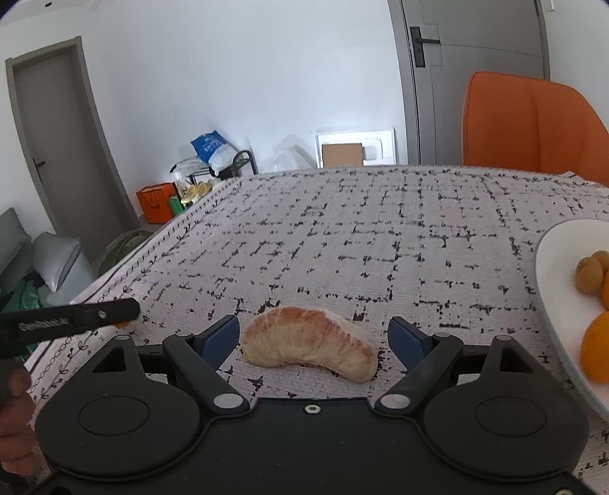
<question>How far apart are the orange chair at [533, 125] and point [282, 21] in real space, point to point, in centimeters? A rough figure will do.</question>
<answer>Approx. 144 cm</answer>
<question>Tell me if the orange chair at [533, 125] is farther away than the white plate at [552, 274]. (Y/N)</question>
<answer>Y</answer>
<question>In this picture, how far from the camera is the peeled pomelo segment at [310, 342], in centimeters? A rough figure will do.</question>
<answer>Approx. 16 cm</answer>
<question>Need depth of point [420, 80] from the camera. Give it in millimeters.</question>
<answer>Approx. 1211 mm</answer>
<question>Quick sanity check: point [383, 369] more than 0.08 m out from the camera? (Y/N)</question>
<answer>Y</answer>
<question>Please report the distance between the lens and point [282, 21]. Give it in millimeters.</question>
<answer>Approx. 1221 mm</answer>
